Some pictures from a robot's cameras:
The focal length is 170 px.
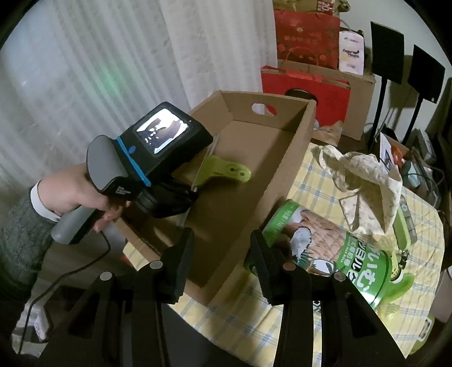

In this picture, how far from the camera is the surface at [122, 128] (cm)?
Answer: 35.8 cm
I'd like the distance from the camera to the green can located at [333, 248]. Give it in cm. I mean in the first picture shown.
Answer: 12.3 cm
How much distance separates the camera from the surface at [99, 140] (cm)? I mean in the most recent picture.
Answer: 13.7 cm
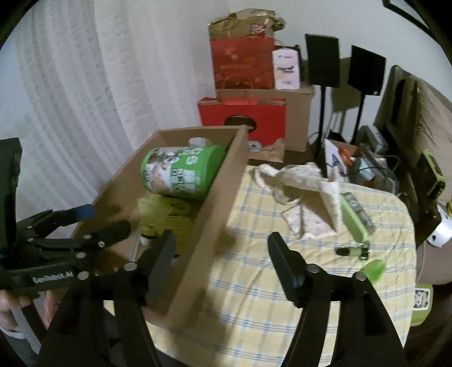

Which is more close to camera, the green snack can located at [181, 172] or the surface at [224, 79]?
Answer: the green snack can located at [181, 172]
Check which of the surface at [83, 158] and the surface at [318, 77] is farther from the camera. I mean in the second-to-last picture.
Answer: the surface at [318, 77]
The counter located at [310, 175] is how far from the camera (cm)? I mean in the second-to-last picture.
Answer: 28.4 cm
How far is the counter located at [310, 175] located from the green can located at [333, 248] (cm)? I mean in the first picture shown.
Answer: 18.8 cm
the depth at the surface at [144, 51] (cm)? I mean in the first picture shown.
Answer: 23.5 cm
